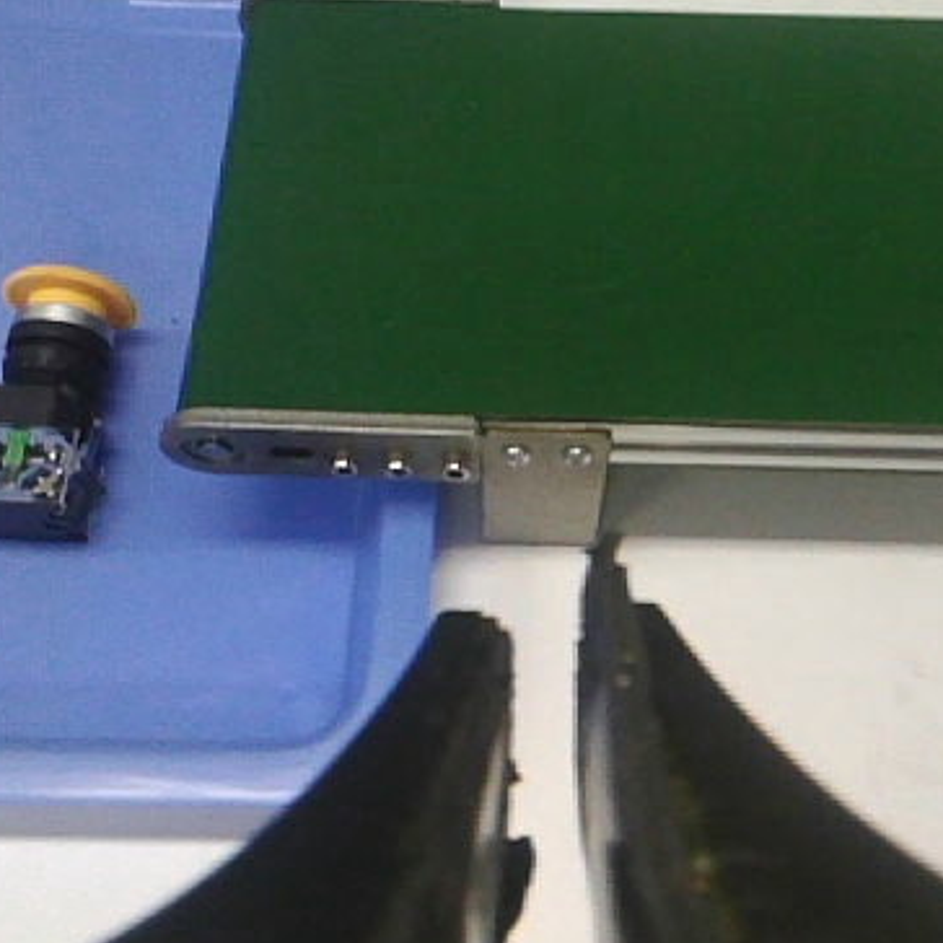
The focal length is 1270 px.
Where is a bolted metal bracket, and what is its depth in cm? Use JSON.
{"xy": [540, 467], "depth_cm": 33.4}
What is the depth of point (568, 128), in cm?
37.4
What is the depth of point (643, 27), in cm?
39.6
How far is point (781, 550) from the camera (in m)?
0.38
